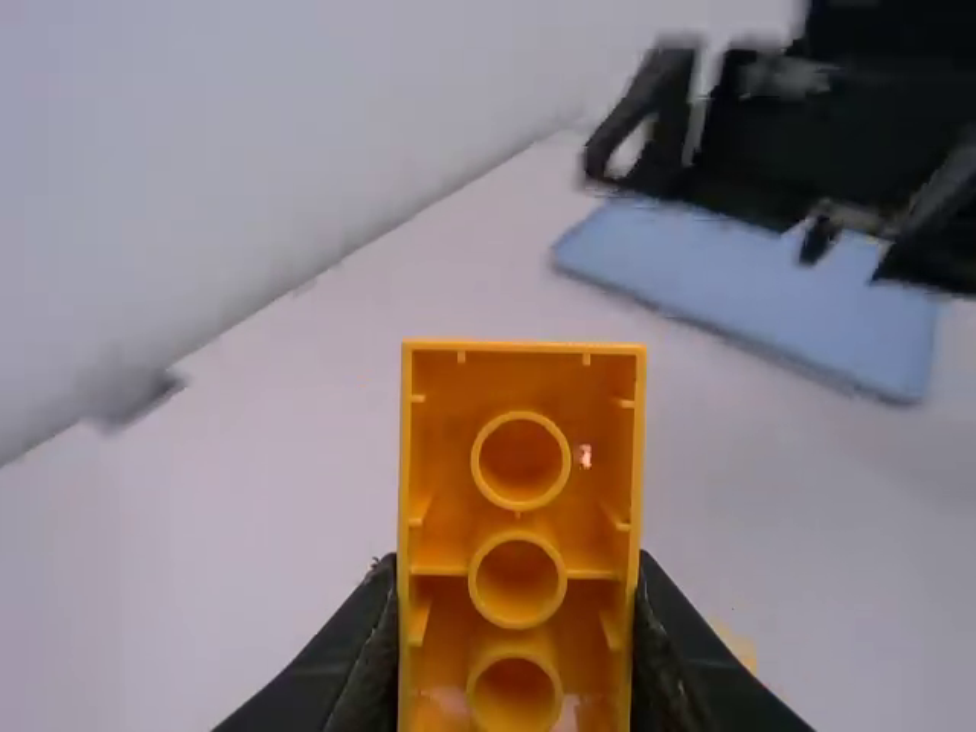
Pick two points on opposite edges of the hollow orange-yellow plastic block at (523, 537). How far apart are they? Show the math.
True size ≈ 3.0 cm
Edge pixels: (399, 534), (640, 540)
Size in the image = √((640 - 399)² + (540 - 534)²) = 241 px
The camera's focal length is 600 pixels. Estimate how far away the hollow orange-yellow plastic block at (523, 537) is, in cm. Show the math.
Distance from the camera = focal length × true size / size in the image = 600 × 3.0 / 241 = 7.5 cm
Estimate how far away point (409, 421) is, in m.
0.075
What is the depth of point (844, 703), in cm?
32.4
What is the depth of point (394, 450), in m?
0.441
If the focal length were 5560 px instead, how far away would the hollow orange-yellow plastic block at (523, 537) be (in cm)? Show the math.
Distance from the camera = focal length × true size / size in the image = 5560 × 3.0 / 241 = 69.2 cm
